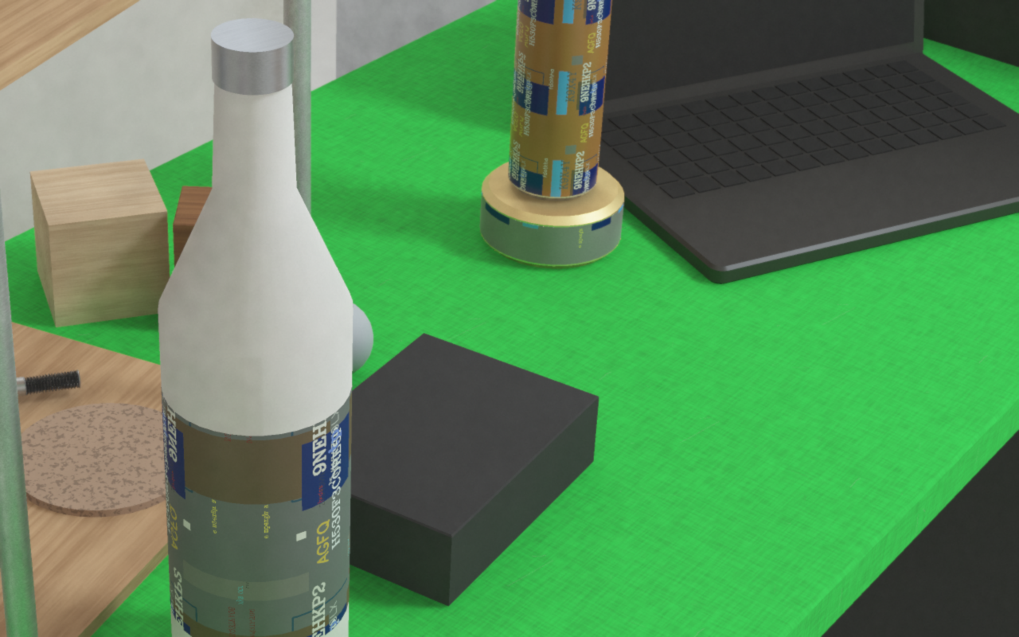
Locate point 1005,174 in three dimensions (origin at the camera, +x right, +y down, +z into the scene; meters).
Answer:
(0.317, -0.092, 1.339)

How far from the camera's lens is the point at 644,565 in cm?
99.6

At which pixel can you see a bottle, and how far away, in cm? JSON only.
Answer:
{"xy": [256, 376], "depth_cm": 79.5}

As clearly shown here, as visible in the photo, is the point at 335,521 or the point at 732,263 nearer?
the point at 335,521

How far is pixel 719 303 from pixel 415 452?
0.916ft

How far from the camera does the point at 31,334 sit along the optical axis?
112.8 cm

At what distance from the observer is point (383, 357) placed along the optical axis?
114.0 centimetres

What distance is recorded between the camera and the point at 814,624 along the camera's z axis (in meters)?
0.988

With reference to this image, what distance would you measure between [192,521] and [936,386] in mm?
472

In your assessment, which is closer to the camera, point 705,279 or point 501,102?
point 705,279

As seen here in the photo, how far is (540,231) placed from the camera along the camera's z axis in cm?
121.5

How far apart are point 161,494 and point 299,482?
197 mm

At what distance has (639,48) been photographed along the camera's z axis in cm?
138.3

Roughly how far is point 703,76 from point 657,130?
73 mm

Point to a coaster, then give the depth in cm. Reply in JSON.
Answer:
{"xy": [95, 460], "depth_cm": 102.6}

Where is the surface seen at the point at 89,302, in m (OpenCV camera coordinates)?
(-0.230, -0.009, 1.148)

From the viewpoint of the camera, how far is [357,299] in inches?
46.86

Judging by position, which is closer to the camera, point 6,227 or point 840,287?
point 840,287

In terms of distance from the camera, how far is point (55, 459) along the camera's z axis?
3.363 feet
